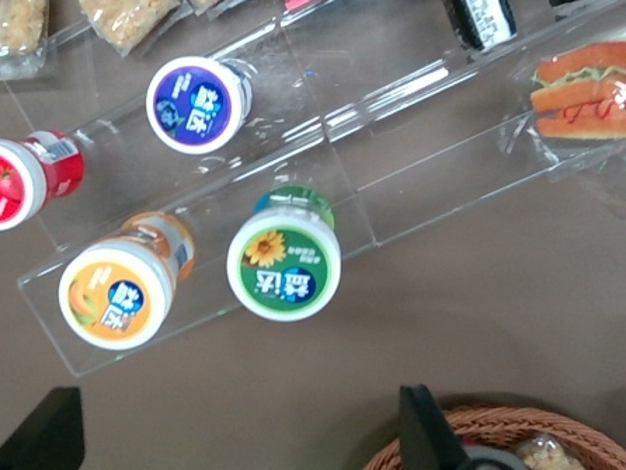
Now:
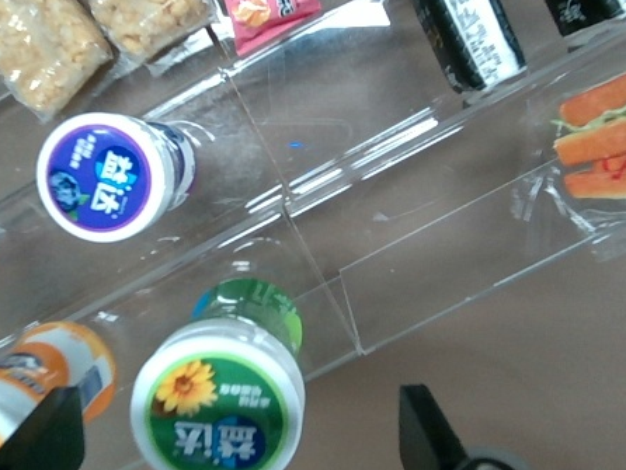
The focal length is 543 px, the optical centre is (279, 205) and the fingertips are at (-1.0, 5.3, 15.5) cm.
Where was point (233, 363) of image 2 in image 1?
[297, 233]
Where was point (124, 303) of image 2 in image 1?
[197, 203]
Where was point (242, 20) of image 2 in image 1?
out of view
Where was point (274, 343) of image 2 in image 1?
[323, 224]
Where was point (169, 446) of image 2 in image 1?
[251, 286]
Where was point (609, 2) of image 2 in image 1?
out of view
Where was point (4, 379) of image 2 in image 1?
[135, 242]
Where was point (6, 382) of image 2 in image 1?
[137, 244]
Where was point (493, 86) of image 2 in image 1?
[490, 48]
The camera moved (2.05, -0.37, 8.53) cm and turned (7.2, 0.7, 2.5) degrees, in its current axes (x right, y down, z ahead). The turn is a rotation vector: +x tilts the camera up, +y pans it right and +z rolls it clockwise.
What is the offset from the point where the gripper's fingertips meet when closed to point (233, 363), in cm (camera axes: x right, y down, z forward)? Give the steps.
Match in image 1: (297, 233)
Lens distortion: small
With the camera's turn undone = (297, 233) rotated by (-7.2, -0.7, -2.5) degrees = (293, 302)
Shift in y = 302 - 363 = -61 px
Pixels from centre = 302 - 205 = 97 px
Depth = (focal length · move down - pixels from centre · move ahead) / shift = (543 · (-0.37) - 97 · 8.53) / (-61) = (-200.91 - 827.41) / (-61) = -1028.32 / (-61) = 16.9 cm
Right of the camera = (x - centre x) · depth / focal length = (233 - 279) · 16.9 / 543 = -1.4 cm
Down from the camera = (y - centre y) · depth / focal length = (363 - 205) · 16.9 / 543 = 4.9 cm
Offset = (right, down, depth) - fingertips = (-1.4, 4.9, 16.9) - (-1.0, 5.3, 15.5) = (-0.4, -0.4, 1.4) cm
Between the fingers? maybe
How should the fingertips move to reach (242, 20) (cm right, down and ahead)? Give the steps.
Match in image 1: out of view, so can't triangulate
Estimated depth ≈ 31.8 cm
Right of the camera = (x - centre x) · depth / focal length = (242 - 279) · 31.8 / 543 = -2.2 cm
Down from the camera = (y - centre y) · depth / focal length = (20 - 205) · 31.8 / 543 = -10.8 cm
Offset = (right, down, depth) - fingertips = (-2.2, -10.8, 31.8) - (-1.0, 5.3, 15.5) = (-1.2, -16.1, 16.3) cm
Between the fingers? no
